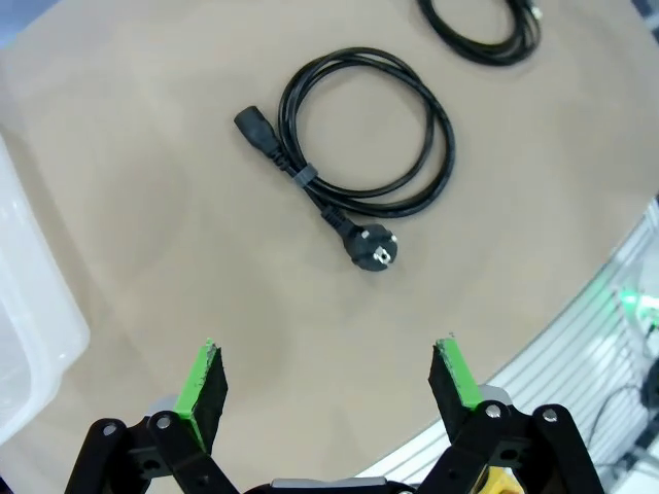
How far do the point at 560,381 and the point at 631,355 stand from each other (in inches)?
8.46

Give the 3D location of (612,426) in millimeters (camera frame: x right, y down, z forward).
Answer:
(591, 357, 553)

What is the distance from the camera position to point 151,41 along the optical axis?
28.8cm

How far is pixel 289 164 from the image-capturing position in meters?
0.30

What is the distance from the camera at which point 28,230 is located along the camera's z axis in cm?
24.6

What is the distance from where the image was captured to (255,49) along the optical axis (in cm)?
30.2

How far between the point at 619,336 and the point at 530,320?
0.41m

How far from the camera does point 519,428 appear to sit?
90mm

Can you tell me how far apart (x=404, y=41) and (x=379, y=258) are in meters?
0.22

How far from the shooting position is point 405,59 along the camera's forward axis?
1.056 ft

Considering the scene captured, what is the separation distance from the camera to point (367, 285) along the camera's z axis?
12.48 inches

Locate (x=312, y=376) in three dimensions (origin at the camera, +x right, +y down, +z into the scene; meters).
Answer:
(-0.013, 0.105, 0.311)

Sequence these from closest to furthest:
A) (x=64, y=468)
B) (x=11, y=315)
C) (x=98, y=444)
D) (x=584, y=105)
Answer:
(x=98, y=444)
(x=11, y=315)
(x=64, y=468)
(x=584, y=105)

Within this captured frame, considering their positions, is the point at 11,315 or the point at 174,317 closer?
the point at 11,315

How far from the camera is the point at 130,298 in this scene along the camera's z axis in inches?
11.35

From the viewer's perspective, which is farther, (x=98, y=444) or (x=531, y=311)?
(x=531, y=311)

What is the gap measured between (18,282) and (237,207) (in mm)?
184

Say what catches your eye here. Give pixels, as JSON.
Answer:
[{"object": "power cord", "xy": [367, 134]}]
